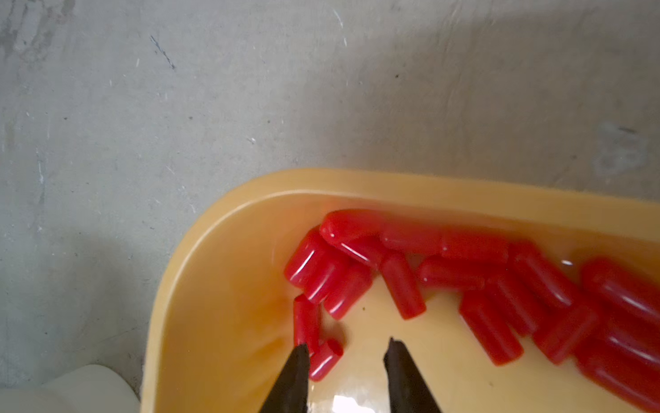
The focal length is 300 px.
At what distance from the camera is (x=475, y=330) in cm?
10.7

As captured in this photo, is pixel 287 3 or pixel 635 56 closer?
pixel 635 56

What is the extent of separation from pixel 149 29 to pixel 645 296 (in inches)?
10.17

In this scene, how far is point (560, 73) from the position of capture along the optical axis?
0.332 feet

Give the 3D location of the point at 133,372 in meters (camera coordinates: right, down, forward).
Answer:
(-0.119, 0.094, 0.195)

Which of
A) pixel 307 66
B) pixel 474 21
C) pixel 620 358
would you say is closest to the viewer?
pixel 620 358

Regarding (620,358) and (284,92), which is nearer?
(620,358)

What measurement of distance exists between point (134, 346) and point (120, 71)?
161 millimetres

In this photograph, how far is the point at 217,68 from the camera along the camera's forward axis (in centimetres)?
16.5

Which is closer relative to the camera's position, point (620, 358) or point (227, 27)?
point (620, 358)

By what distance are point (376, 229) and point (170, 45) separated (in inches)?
6.34

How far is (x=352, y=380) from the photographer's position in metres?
0.132

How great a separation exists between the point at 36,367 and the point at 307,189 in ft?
0.948

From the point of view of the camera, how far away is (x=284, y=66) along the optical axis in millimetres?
148

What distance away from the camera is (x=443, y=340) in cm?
11.6

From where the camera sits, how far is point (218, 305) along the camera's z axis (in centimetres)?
10.4

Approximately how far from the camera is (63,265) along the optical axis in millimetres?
222

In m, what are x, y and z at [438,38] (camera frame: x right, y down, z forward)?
(0.045, -0.064, 0.118)

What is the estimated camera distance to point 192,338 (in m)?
0.100

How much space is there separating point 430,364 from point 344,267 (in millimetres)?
49

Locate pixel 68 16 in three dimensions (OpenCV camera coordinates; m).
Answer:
(-0.185, -0.126, 0.218)

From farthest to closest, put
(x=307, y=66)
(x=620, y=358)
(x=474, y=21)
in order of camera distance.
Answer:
(x=307, y=66) → (x=474, y=21) → (x=620, y=358)

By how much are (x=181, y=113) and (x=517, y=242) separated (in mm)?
178
